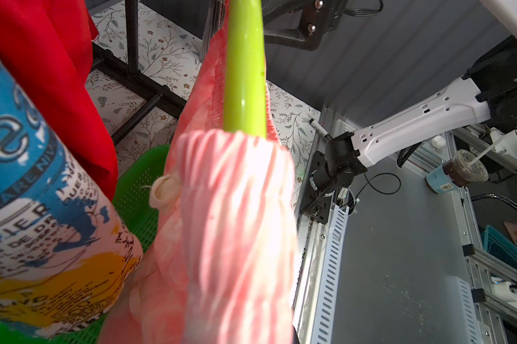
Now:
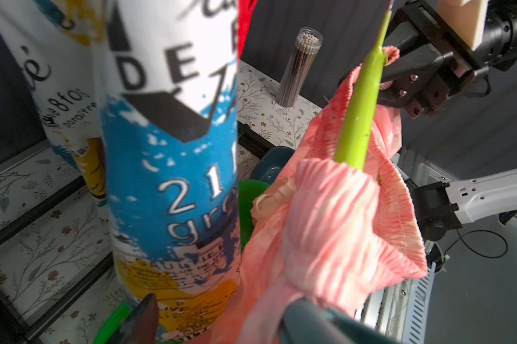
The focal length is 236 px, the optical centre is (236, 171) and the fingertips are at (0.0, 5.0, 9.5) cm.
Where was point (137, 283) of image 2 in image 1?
out of view
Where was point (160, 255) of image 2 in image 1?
out of view
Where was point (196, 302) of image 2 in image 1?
[56, 287]
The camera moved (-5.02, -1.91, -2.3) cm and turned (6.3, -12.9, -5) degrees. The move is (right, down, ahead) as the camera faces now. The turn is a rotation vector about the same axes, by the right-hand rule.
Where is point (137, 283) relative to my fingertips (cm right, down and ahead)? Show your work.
Same point in image 1: out of view, so can't triangulate
Estimated depth: about 14.3 cm
Right of the camera: about -6.0 cm
Down from the camera: about 6.4 cm
Offset = (right, down, depth) - fingertips = (-6.0, 6.4, 14.3) - (0.0, 5.0, 9.5) = (-6.0, 1.4, 4.8) cm
Would closing now pinch that exact spot? no
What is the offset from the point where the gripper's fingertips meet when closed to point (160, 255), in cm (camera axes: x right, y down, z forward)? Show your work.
Same point in image 1: out of view, so can't triangulate
Estimated depth: about 11.8 cm
Right of the camera: about -3.8 cm
Down from the camera: about 4.0 cm
Offset = (right, down, depth) - fingertips = (-3.8, 4.0, 11.8) - (0.0, 5.0, 9.5) = (-3.8, -1.0, 2.3) cm
Would closing now pinch that exact spot? no
